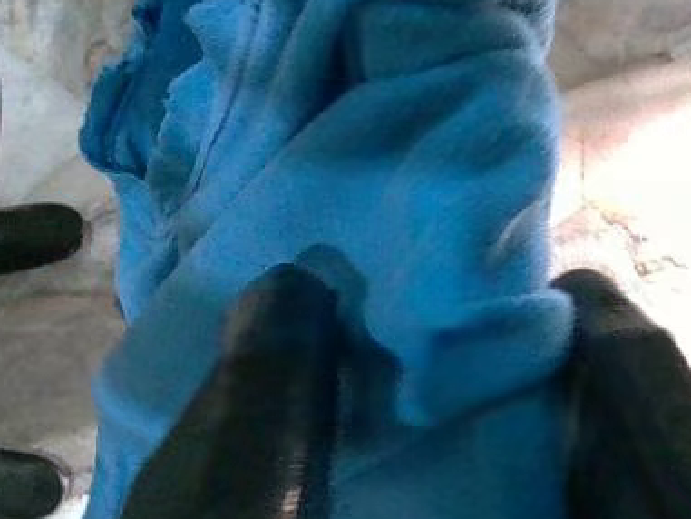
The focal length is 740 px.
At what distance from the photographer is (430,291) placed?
0.258 ft

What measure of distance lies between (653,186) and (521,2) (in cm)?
101.6

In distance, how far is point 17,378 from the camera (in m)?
0.75

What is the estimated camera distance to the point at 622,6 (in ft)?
3.61

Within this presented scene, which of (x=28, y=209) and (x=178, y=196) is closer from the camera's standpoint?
(x=178, y=196)

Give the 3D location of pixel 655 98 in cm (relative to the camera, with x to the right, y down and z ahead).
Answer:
(45.8, -23.7, 106.7)

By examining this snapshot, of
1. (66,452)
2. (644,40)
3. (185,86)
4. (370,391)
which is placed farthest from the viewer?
(644,40)

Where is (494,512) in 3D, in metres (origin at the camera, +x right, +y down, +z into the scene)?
(0.016, 0.027, 0.077)

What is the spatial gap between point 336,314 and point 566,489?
0.03 metres

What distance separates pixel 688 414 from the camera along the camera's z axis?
64 mm

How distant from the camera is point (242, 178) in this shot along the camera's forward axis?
127mm

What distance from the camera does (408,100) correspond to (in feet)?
0.29

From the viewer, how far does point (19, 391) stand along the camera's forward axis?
74.5 cm

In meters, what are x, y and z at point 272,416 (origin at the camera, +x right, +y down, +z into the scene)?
(-0.007, 0.014, 0.067)

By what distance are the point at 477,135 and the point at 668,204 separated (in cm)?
102.7

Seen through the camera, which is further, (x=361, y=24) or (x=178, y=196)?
(x=178, y=196)

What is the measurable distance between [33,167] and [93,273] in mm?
138

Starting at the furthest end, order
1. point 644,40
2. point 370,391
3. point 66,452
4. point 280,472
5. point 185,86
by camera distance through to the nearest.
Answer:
point 644,40 → point 66,452 → point 185,86 → point 370,391 → point 280,472

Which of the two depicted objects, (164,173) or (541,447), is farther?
(164,173)

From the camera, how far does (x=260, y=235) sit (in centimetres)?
11.3

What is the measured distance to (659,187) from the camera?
1.01 metres

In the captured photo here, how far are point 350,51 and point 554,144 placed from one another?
29 mm
